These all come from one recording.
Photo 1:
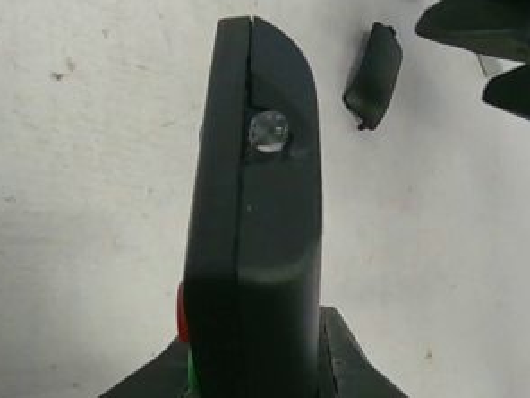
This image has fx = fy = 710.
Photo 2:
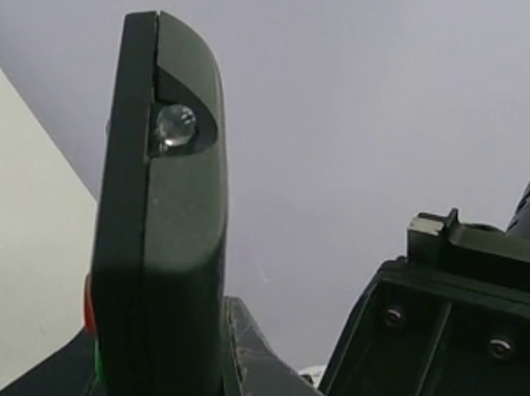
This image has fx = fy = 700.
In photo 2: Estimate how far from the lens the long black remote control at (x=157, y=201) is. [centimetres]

7.3

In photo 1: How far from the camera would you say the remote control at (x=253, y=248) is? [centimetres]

7.4

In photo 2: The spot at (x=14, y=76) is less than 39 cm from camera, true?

No.

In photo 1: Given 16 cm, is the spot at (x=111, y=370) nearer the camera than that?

No.

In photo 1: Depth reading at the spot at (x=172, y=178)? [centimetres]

24.8

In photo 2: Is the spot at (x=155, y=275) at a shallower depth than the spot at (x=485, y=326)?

Yes.

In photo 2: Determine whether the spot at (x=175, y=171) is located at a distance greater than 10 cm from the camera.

No.

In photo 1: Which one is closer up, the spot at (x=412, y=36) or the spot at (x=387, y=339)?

spot at (x=387, y=339)

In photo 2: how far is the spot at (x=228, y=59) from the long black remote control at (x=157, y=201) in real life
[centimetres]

74.0

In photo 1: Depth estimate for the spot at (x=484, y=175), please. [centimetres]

53.3

